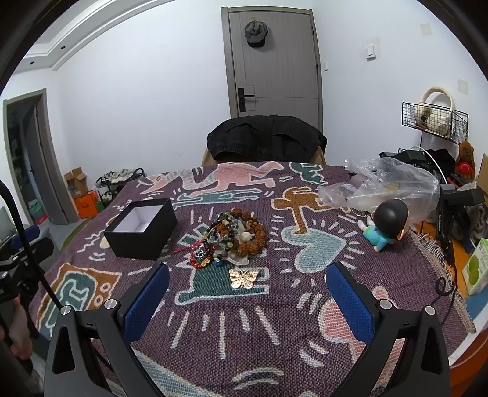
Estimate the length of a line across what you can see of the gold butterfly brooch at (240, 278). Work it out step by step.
Actual size ≈ 3.5 cm
Edge pixels: (230, 278), (256, 278)
Size in pixels = 256 − 230 = 26 px
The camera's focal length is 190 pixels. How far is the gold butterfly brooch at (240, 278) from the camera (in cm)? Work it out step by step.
Depth = focal length × actual size / size in pixels = 190 × 3.5 / 26 = 25.6 cm
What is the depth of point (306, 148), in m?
0.675
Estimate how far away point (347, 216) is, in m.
0.352
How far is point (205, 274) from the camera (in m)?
0.261
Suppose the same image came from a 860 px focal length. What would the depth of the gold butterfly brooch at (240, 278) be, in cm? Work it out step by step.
Depth = focal length × actual size / size in pixels = 860 × 3.5 / 26 = 115.8 cm
